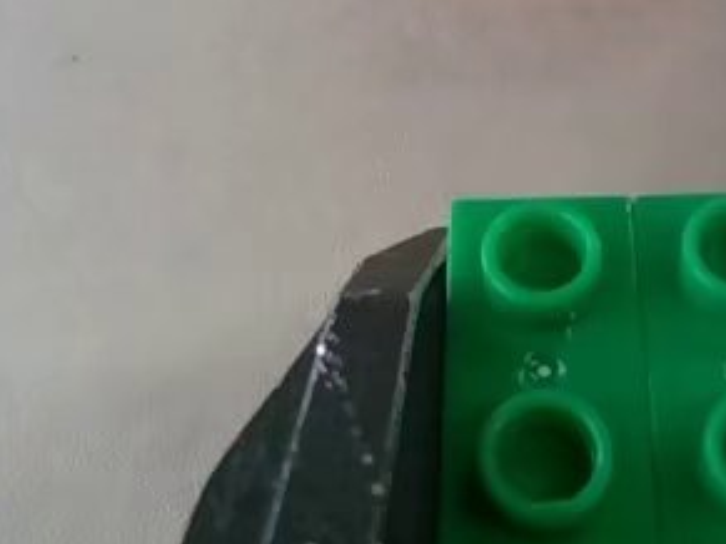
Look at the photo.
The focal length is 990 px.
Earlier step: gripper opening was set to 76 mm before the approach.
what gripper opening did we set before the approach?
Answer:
76 mm
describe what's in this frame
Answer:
A close-up of green studded toy bricks on the right with a dark angular gripper finger beside them, over a plain pale greyish surface.
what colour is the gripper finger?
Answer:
black
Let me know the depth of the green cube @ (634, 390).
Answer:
3.0 in.
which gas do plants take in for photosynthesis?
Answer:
carbon dioxide
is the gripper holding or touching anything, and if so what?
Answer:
looks to be against green studded toy bricks
